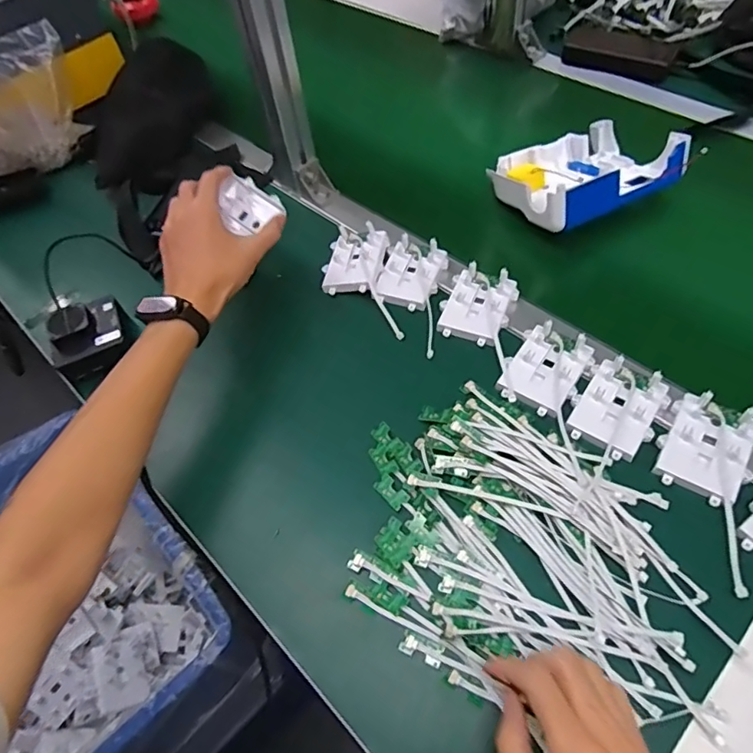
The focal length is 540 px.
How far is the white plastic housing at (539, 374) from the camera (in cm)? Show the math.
Edge pixels: (582, 335), (533, 407)
Actual size ≈ 8.2 cm
Apparent size = √((582 - 533)² + (407 - 335)²) = 87 px
Depth = focal length × actual size / apparent size = 540 × 8.2 / 87 = 50.9 cm
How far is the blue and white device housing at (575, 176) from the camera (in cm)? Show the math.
Edge pixels: (503, 203), (689, 135)
Actual size ≈ 23.1 cm
Apparent size = √((689 - 503)² + (203 - 135)²) = 198 px
Depth = focal length × actual size / apparent size = 540 × 23.1 / 198 = 63.0 cm
